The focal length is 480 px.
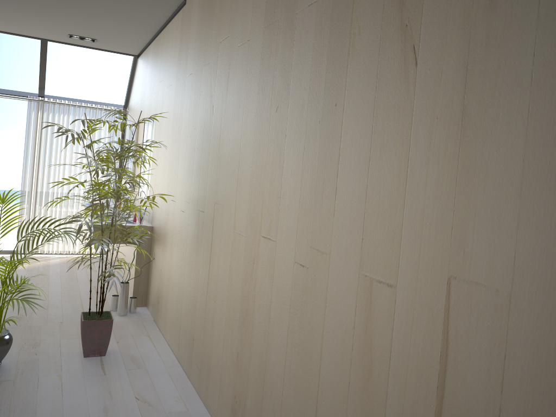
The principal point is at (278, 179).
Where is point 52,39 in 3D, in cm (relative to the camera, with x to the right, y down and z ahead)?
(-273, -170, 584)

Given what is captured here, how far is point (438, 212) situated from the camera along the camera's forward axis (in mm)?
1233

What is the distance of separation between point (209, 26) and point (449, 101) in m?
2.43

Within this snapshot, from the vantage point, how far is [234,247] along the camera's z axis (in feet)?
8.35

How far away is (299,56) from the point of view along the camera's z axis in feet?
6.62

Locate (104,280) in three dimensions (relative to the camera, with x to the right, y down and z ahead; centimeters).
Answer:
(-123, 71, 341)

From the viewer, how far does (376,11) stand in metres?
1.54

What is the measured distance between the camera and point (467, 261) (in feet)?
3.73

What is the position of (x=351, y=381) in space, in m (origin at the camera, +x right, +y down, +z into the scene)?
(0.23, 0.64, 1.52)

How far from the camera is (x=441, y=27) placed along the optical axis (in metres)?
1.27

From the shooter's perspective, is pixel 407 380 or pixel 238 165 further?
pixel 238 165

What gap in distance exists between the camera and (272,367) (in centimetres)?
204

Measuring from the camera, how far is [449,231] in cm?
119

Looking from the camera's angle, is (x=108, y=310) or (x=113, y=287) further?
(x=113, y=287)

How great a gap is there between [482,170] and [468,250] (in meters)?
0.19

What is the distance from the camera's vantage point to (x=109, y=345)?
3.56m

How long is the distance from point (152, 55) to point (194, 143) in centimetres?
235

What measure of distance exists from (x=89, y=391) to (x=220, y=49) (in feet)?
7.28

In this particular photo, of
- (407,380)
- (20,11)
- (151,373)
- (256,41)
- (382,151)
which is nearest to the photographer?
(407,380)

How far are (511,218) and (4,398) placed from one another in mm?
2837

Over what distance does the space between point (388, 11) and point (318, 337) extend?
1.13 m

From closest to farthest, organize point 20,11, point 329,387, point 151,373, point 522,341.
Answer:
point 522,341
point 329,387
point 151,373
point 20,11

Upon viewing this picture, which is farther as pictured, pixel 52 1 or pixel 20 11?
pixel 20 11
